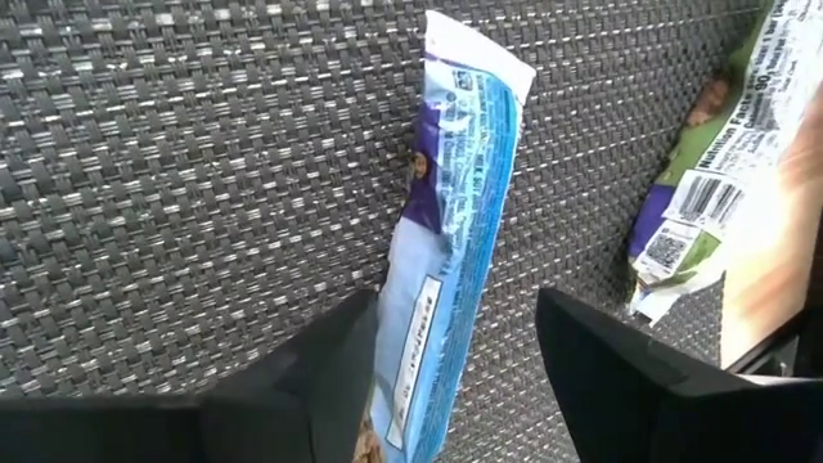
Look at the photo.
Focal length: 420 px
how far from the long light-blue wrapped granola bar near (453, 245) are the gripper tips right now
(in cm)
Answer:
It measures 1.9cm.
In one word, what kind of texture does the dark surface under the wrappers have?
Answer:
Woven
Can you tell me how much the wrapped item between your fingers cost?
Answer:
I can't tell its price from what I see.
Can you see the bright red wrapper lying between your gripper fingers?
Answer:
The wrapper between my gripper fingers is mostly light blue, not red.
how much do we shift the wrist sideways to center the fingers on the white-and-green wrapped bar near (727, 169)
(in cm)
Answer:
My estimate is 9.9cm right.
